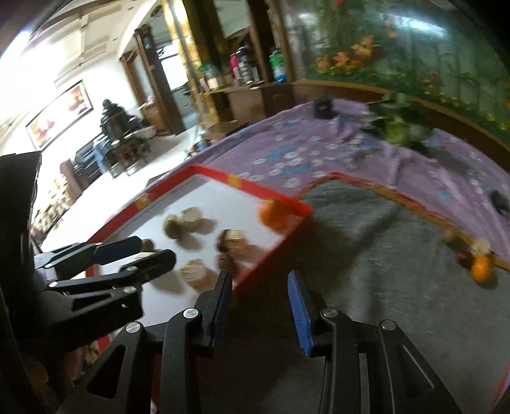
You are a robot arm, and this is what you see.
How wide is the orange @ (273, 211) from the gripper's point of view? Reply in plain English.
That'd be about 3.1 centimetres.
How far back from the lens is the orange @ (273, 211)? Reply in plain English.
It's about 20.4 centimetres away.
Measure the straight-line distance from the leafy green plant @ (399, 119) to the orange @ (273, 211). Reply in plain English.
approx 33.8 centimetres
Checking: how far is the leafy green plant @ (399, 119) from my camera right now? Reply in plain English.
Roughly 27.2 centimetres.
